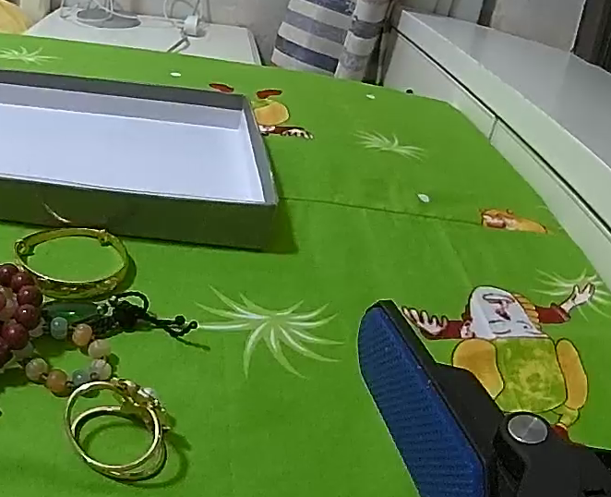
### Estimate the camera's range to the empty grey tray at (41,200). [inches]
Approximately 11.2 in.

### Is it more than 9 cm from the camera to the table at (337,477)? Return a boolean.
True

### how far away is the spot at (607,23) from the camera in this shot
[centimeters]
The camera is 91.7 cm from the spot at (607,23).

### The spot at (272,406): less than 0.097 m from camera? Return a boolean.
False

